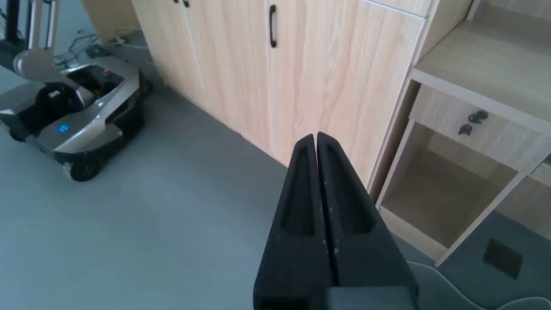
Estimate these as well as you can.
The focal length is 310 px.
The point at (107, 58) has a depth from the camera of 1.3m.
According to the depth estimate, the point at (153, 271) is 0.9m from the camera.
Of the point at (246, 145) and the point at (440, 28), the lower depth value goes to the point at (440, 28).
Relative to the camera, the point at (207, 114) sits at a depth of 1.3m.
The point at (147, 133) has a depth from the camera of 1.3m.
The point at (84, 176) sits 1.1m from the camera.
